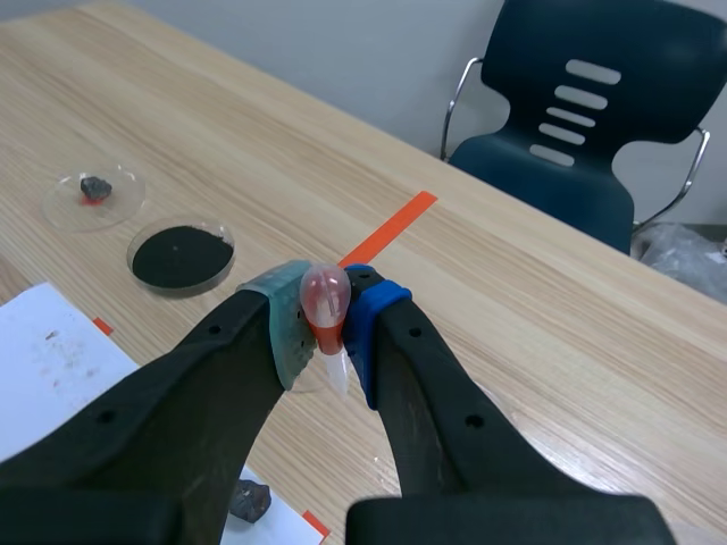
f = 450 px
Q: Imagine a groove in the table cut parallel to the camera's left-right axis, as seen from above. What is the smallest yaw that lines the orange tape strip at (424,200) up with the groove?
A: 52°
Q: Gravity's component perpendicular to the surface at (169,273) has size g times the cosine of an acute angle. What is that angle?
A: 4°
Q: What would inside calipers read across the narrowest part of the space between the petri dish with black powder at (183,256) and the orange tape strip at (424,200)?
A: 9 centimeters
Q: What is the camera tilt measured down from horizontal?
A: 50°
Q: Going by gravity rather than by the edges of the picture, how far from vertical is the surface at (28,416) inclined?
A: 89°
